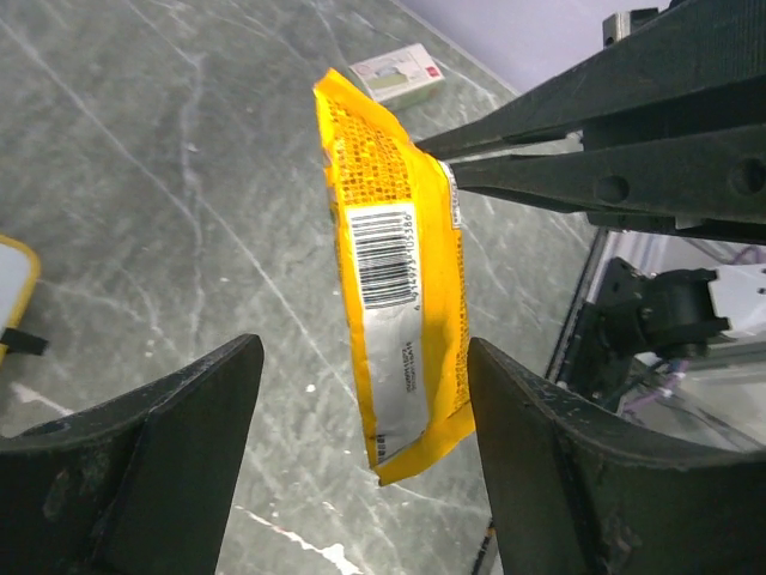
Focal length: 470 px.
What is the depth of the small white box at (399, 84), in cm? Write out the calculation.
Physical size ≈ 6.0 cm
Opposite edges: (389, 53), (406, 104)
Apparent size = √((406 - 389)² + (104 - 53)²) = 54 px
Distance = focal length × physical size / apparent size = 470 × 6.0 / 54 = 52.2 cm
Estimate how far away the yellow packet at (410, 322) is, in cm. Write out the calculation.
Physical size ≈ 11.7 cm
Opposite edges: (380, 106), (431, 464)
Apparent size = √((431 - 380)² + (464 - 106)²) = 362 px
Distance = focal length × physical size / apparent size = 470 × 11.7 / 362 = 15.2 cm
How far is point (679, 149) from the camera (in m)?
0.112
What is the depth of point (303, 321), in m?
0.457
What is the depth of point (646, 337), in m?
0.495
